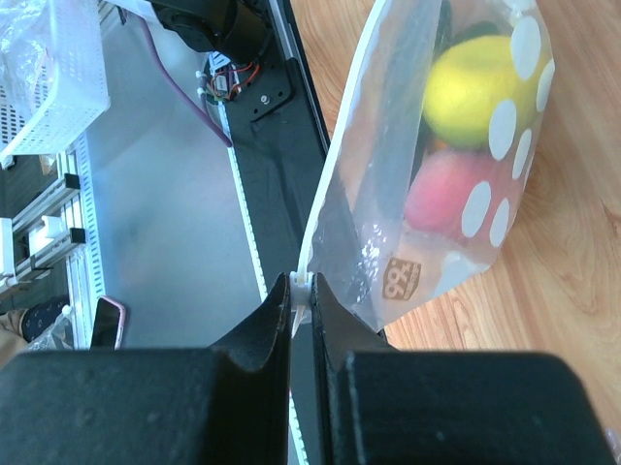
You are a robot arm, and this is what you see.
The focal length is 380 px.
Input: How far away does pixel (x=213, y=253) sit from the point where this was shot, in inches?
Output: 19.7 in
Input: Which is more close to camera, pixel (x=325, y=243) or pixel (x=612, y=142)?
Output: Pixel (x=325, y=243)
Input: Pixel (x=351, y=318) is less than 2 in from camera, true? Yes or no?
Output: No
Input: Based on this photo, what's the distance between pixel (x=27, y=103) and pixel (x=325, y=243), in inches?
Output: 30.1 in
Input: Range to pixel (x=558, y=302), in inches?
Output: 11.3 in
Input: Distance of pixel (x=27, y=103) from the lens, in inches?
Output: 26.3 in
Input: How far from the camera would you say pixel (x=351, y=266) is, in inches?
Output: 6.5 in
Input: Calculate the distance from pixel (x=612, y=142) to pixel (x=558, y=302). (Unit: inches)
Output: 5.0 in
